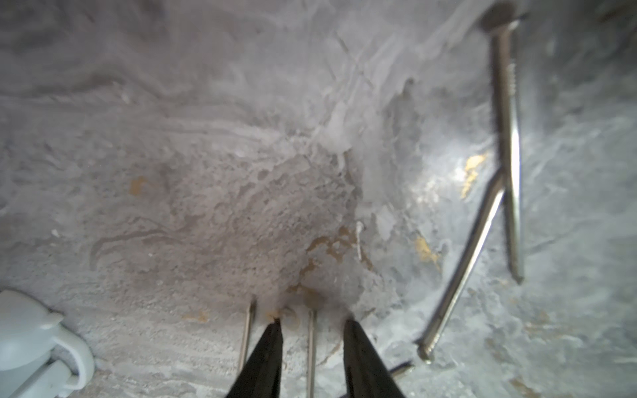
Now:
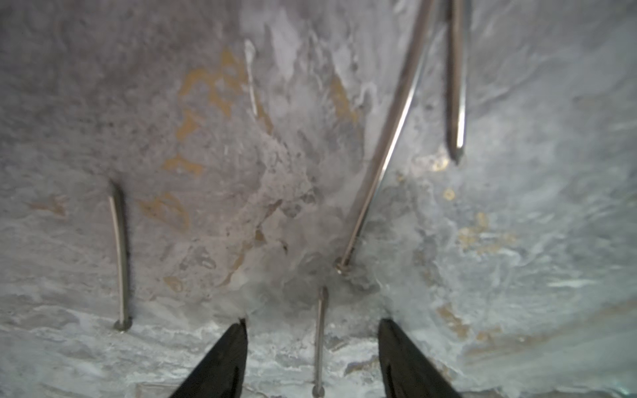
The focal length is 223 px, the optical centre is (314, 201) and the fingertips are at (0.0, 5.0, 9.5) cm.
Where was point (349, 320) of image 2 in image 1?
[427, 390]
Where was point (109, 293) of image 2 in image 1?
[225, 371]
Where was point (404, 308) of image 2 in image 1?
[478, 380]
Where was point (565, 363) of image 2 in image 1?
out of view
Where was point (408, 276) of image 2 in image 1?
[481, 356]
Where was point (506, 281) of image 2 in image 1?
[572, 358]
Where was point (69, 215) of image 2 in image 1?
[209, 321]
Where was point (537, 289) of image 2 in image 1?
[602, 364]
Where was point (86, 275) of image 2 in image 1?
[210, 359]
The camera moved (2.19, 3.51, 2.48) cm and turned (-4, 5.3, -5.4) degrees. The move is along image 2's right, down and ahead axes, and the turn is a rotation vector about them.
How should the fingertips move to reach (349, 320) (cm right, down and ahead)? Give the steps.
In image 1: (427, 390)
Lens distortion: small, but non-square pixels can throw off triangulation
Depth by eye ≈ 9.1 cm
Right of the camera ≈ 1.4 cm
Down from the camera ≈ 4.6 cm
Offset = (right, down, depth) − fingertips = (1.4, 4.6, 9.1) − (0.0, 5.0, 9.5) = (1.4, -0.4, -0.4) cm
Is that point where the fingertips would close? yes
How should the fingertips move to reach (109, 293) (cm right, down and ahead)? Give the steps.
In image 1: (225, 371)
Lens distortion: small
With the camera's turn undone = (225, 371) rotated by (4, -5.3, 5.4) degrees = (190, 345)
Disparity in x = 190 − 109 = 81 px
Pixels from centre = 190 − 314 = -124 px
Depth = (focal length × move right − pixels from centre × move ahead) ÷ disparity = (223 × 2.19 − (-124) × 2.48) ÷ 81 = (488.37 − (-307.52)) ÷ 81 = 795.89 ÷ 81 = 9.8 cm
Right of the camera ≈ -9.1 cm
Down from the camera ≈ 3.8 cm
Offset = (right, down, depth) − fingertips = (-9.1, 3.8, 9.8) − (0.0, 5.0, 9.5) = (-9.1, -1.2, 0.3) cm
Is that point where the fingertips would close? no
